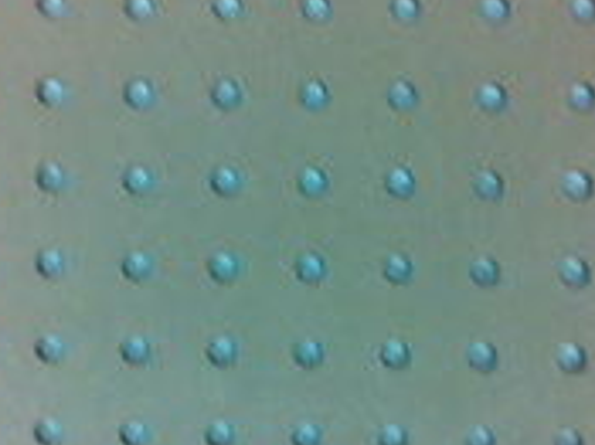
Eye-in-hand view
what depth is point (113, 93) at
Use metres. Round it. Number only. 0.30
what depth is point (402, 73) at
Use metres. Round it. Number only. 0.30
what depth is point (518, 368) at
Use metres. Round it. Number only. 0.30
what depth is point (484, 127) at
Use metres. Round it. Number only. 0.30
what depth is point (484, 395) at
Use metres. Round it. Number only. 0.30
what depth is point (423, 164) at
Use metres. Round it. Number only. 0.30
